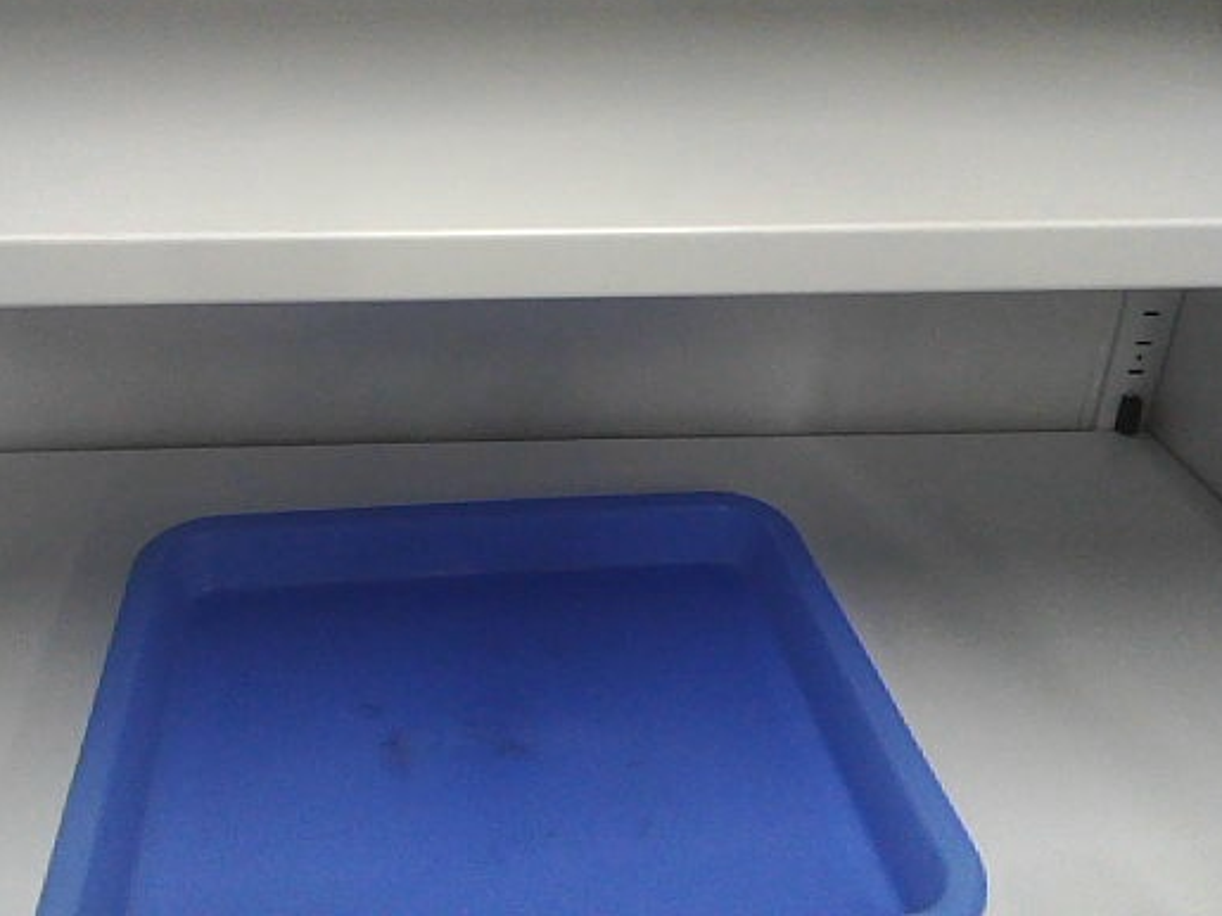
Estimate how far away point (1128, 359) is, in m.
0.722
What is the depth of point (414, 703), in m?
0.526
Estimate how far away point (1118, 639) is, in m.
0.569
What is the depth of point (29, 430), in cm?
72.9
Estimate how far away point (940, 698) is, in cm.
53.5
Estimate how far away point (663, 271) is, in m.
0.299
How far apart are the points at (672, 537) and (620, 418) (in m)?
0.144
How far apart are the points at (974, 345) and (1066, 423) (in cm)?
8.3
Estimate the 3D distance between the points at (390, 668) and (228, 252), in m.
0.310
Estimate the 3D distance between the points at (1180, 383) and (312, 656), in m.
0.542
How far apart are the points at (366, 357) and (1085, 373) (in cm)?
45.3
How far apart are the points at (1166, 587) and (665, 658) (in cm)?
27.3
